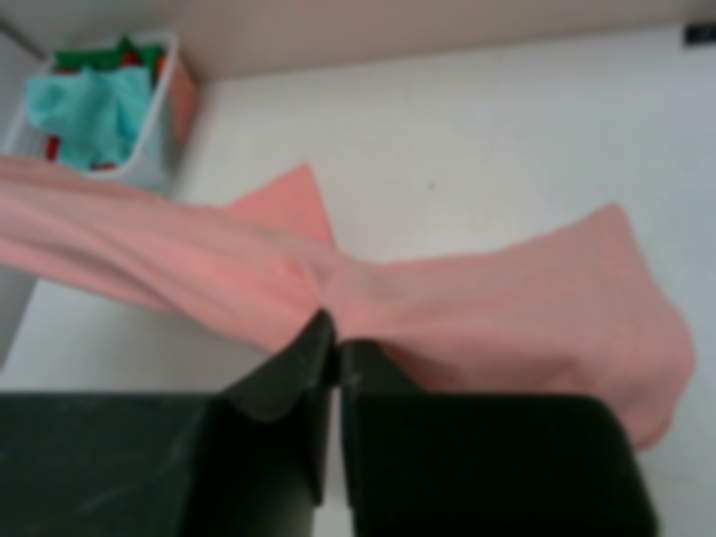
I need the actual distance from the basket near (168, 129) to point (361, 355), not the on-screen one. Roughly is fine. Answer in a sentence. The basket near (168, 129) and point (361, 355) are 75cm apart.
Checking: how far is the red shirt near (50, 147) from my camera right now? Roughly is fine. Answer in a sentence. By my estimate, the red shirt near (50, 147) is 73cm from the camera.
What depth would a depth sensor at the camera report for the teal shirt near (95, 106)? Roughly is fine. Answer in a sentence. Measured from the camera, the teal shirt near (95, 106) is 68cm away.
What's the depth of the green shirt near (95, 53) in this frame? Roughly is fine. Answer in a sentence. The depth of the green shirt near (95, 53) is 70cm.
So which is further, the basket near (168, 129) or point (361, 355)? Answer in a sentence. Between the basket near (168, 129) and point (361, 355), the one lying at greater depth is the basket near (168, 129).
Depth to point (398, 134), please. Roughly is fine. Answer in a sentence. From the viewpoint of this photo, point (398, 134) is 62cm away.
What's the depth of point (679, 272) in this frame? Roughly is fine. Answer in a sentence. The camera sees point (679, 272) at a depth of 44cm.
